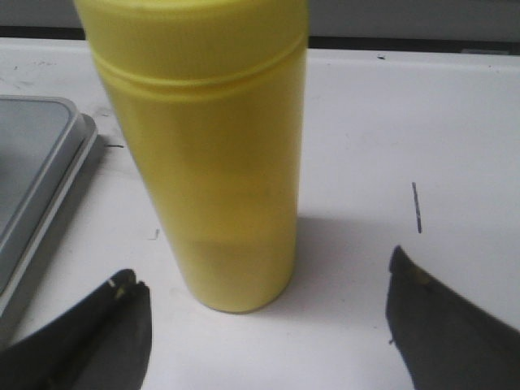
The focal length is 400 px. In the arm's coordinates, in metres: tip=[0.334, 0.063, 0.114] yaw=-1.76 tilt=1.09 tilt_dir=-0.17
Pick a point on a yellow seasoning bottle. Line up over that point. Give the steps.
Yellow seasoning bottle: pixel (203, 76)
Where the gripper would land: (278, 387)
Error right in the picture ≈ -0.012 m
Error up in the picture ≈ 0.029 m
Picture right, in the arm's axes = (cos(yaw), sin(yaw)) = (cos(-1.76), sin(-1.76)) = (-0.188, -0.982)
Picture up, in the arm's axes = (-sin(yaw), cos(yaw)) = (0.982, -0.188)
Move = error right × picture right + error up × picture up = -0.012 × (-0.188, -0.982) + 0.029 × (0.982, -0.188) = (0.031, 0.006) m
Target = tip + move = (0.334, 0.063) + (0.031, 0.006) = (0.365, 0.069) m
Distance to move = √(0.031² + 0.006²) = 0.032 m
Lined up already (within 0.02 m)? 0.032 ≥ 0.02, so no
